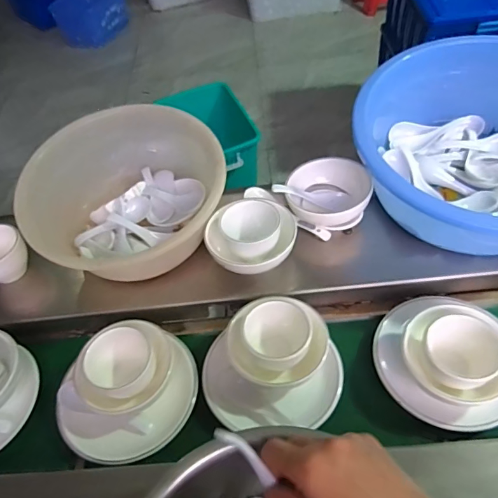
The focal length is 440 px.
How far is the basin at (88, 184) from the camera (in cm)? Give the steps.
Endpoints: (14, 190), (224, 190)
True size: about 28.7 cm
Apparent size = 224 - 14 = 210 px
Depth = focal length * true size / apparent size = 440 * 28.7 / 210 = 60.1 cm
